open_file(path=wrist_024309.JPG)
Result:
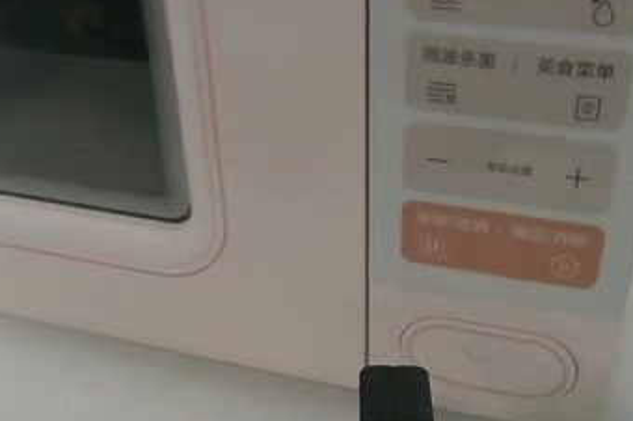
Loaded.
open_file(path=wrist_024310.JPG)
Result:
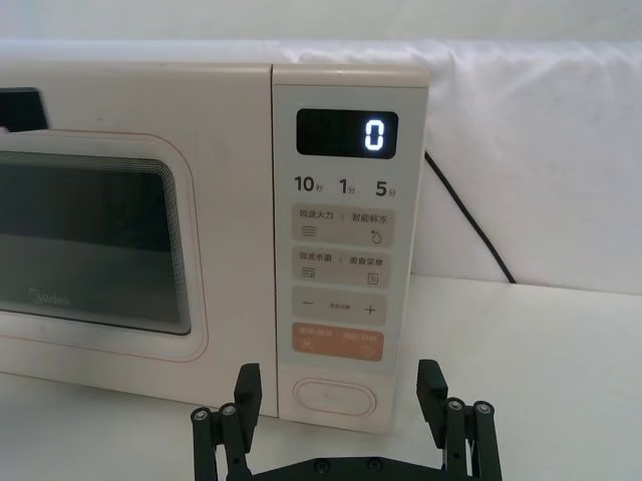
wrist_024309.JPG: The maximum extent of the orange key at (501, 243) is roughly 5.8 cm.
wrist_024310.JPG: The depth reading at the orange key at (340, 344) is 24.9 cm.
